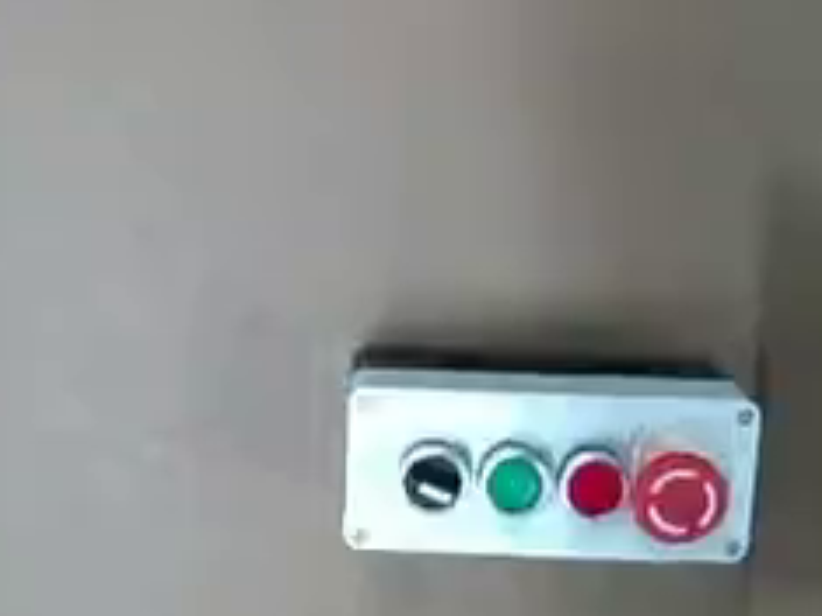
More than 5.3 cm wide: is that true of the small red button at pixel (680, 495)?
nope

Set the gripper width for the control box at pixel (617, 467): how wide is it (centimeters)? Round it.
8 cm

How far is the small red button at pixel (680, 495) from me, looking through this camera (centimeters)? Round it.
55 cm

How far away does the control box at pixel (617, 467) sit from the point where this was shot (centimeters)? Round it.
56 cm

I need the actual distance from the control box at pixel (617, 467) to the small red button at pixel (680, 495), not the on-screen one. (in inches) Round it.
1 in

